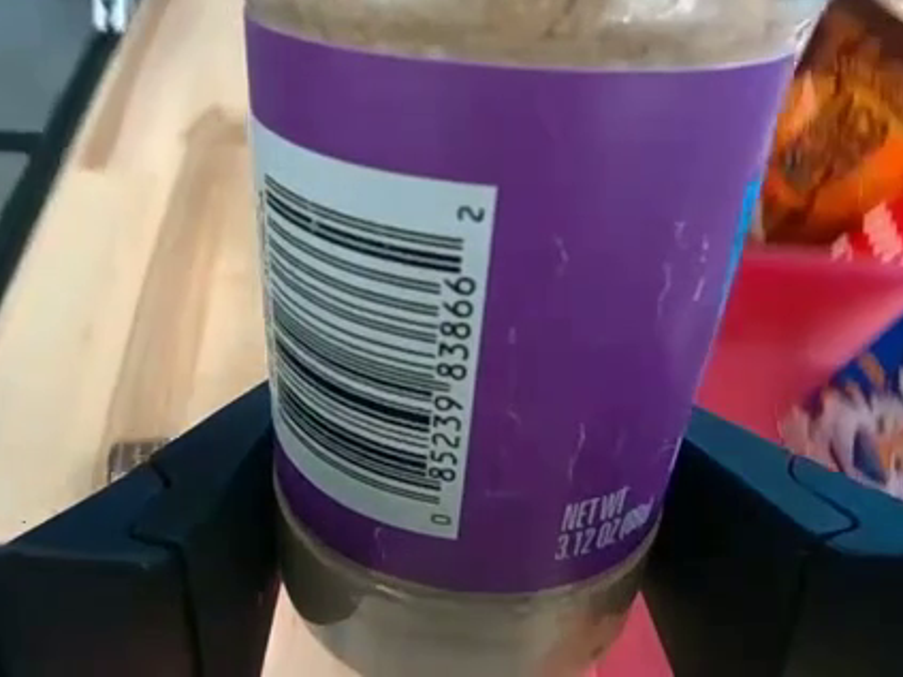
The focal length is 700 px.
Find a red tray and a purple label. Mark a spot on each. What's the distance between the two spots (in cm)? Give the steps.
Red tray: pixel (816, 304), depth ≈ 30.0 cm
Purple label: pixel (502, 203), depth ≈ 4.9 cm
Offset across the image ≈ 17.4 cm
Depth offset = 30.0 − 4.9 = 25.1 cm
Total distance = √(offset across the image² + depth offset²) = √(17.4² + 25.1²) = 30.5 cm
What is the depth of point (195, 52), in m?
0.446
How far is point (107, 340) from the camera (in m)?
0.316
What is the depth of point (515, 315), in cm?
5.3
